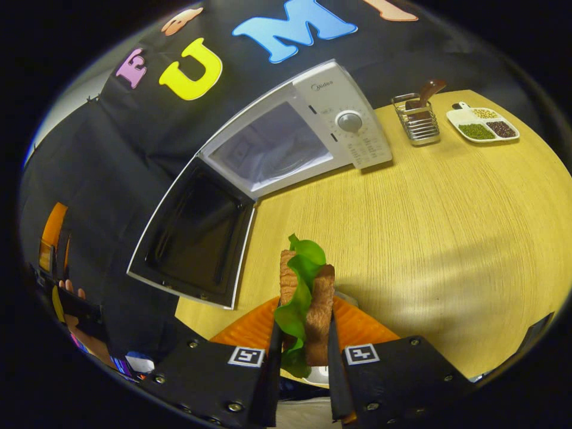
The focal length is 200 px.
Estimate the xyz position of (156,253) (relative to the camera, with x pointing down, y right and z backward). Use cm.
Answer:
(7.6, -23.5, -27.7)

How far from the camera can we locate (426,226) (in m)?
0.219

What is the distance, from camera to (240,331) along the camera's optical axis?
0.284 ft

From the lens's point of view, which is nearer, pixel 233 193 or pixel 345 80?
pixel 345 80

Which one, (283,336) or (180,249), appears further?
(180,249)

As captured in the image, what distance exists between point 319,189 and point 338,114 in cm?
19.6

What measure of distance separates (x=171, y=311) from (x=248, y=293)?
89.8cm

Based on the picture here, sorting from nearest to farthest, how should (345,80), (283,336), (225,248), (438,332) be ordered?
(283,336) < (438,332) < (345,80) < (225,248)

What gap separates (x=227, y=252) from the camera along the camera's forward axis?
0.414 m

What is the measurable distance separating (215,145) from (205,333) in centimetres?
54.5

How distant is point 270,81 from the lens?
50.1cm

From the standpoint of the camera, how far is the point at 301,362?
0.277 ft

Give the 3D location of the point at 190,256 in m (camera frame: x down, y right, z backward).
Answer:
(0.092, -0.192, -0.335)

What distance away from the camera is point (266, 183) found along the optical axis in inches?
19.42

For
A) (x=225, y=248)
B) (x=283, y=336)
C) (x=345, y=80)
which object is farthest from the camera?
(x=225, y=248)

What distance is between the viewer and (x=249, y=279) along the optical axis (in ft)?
1.311

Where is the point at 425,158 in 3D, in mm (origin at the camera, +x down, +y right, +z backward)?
(-124, 261, -273)

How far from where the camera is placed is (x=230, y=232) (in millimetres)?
444

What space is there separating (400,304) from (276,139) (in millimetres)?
439

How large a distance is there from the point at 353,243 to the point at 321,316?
0.675ft

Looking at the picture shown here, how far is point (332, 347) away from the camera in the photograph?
0.234 ft

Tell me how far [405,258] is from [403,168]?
0.642ft

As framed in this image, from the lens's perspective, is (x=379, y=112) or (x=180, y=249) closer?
(x=180, y=249)
